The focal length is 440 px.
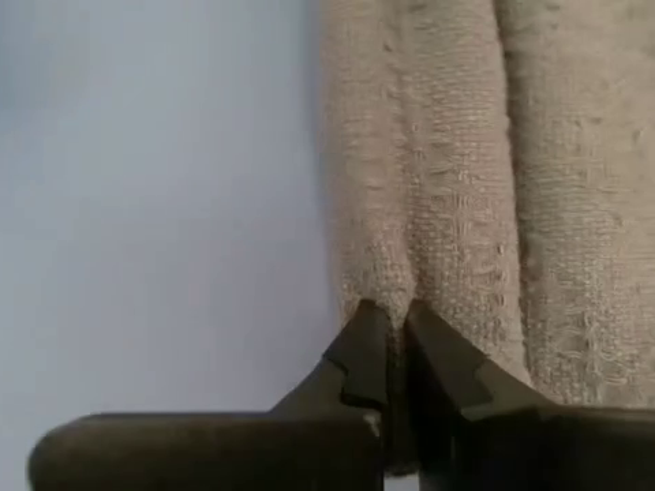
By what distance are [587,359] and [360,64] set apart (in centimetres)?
9.4

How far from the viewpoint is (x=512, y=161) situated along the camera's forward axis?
0.115 meters

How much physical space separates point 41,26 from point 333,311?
0.349 feet

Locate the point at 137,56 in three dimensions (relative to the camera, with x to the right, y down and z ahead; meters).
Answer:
(-0.049, -0.049, 0.115)

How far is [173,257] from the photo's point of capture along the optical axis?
109 mm

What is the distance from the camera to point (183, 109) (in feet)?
0.373

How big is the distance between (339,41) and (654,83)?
89 mm

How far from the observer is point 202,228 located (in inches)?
4.33

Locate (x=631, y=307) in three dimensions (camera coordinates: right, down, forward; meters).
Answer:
(0.079, 0.016, 0.111)

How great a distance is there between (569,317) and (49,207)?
5.25 inches

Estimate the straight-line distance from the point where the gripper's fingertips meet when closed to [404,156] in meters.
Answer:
0.042

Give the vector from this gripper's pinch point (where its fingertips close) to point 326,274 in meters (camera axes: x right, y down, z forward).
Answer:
(-0.014, -0.012, 0.002)

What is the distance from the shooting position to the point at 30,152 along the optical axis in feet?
0.371

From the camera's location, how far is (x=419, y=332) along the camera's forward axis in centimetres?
8.5

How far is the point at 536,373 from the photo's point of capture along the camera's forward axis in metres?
0.108

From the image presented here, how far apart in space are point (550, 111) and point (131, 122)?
109mm

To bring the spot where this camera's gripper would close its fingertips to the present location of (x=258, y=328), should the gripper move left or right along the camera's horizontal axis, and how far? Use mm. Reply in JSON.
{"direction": "left", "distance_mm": 31}

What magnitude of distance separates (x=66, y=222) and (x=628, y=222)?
0.145m

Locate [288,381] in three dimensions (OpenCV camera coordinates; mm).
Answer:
(-9, 33, 107)

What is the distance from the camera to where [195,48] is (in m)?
0.116

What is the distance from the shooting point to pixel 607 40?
11.8cm
